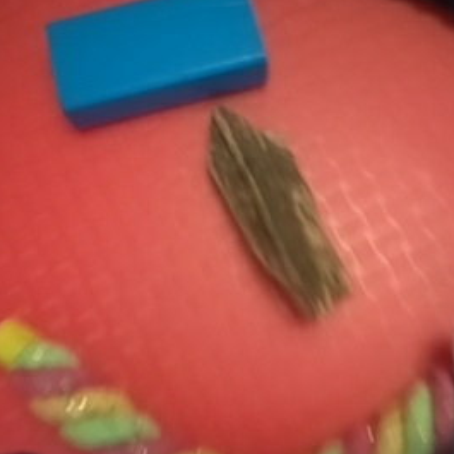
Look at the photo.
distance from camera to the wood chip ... 15.9 cm
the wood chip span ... 6.6 cm
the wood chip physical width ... 2.2 cm
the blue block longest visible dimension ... 6.1 cm
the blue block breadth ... 3.2 cm
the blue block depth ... 16.3 cm
